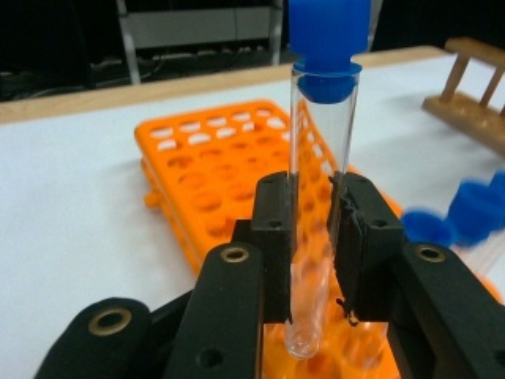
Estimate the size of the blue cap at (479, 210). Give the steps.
Physical size ≈ 1.9 cm
Endpoints: (463, 243), (491, 188)
Size in pixels = sqrt((491 - 463)^2 + (243 - 188)^2) = 62 px
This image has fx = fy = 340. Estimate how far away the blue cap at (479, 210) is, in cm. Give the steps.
Distance from the camera = focal length * physical size / size in pixels = 340 * 1.9 / 62 = 10.4 cm
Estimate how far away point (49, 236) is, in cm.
23.5
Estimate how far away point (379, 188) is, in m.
0.307
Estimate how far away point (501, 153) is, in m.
0.368
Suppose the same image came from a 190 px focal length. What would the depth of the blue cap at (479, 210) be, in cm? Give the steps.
Distance from the camera = focal length * physical size / size in pixels = 190 * 1.9 / 62 = 5.8 cm
